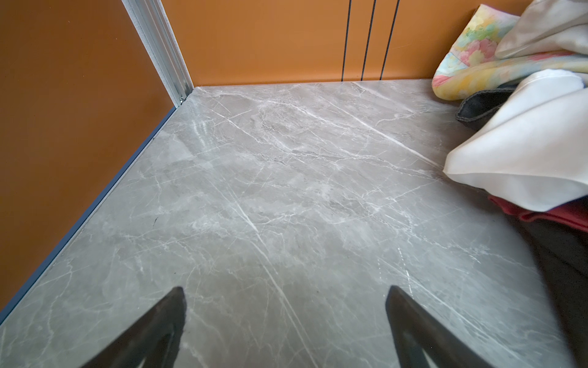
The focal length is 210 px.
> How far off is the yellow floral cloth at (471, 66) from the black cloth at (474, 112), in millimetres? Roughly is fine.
about 116 mm
